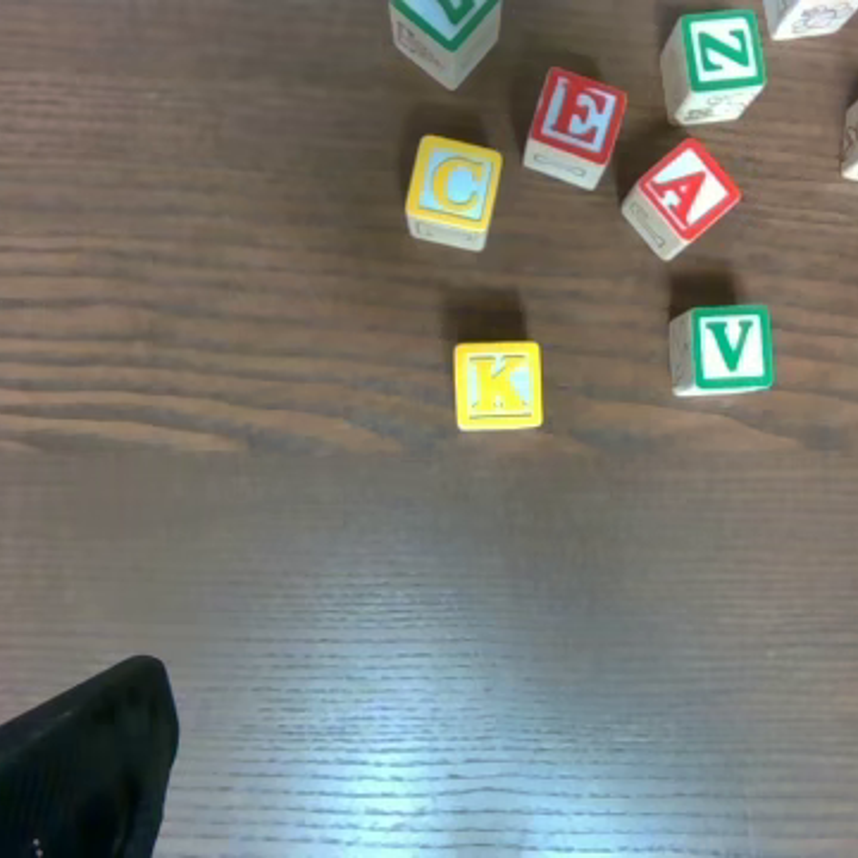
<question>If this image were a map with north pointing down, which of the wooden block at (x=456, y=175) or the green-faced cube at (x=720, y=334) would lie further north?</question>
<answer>The green-faced cube</answer>
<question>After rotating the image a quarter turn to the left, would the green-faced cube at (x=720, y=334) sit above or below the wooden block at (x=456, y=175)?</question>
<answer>Above</answer>
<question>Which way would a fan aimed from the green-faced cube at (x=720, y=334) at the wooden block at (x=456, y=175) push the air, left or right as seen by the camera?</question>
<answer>Left</answer>
